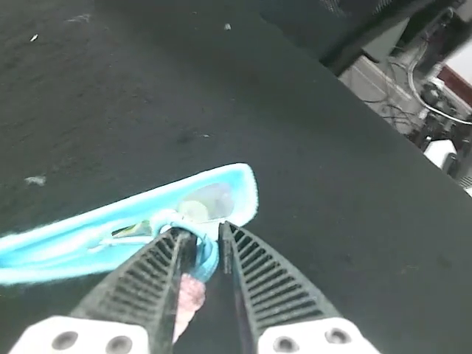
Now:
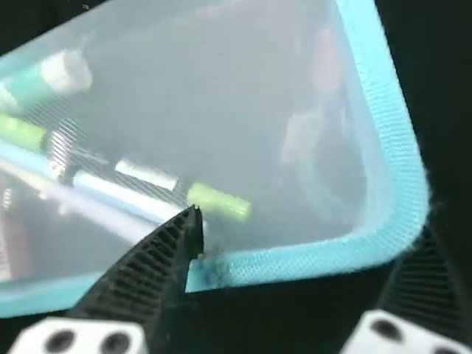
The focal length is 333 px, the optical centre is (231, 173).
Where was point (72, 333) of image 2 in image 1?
on the gripper
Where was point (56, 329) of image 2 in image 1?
on the gripper
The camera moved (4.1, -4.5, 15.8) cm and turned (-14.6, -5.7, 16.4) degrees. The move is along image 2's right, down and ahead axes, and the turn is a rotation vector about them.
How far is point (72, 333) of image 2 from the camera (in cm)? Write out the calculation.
Same point in image 1: it moves with the camera, so can't triangulate
Estimated depth ≈ 7.3 cm
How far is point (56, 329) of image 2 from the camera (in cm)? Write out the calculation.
Same point in image 1: it moves with the camera, so can't triangulate
Estimated depth ≈ 7.3 cm
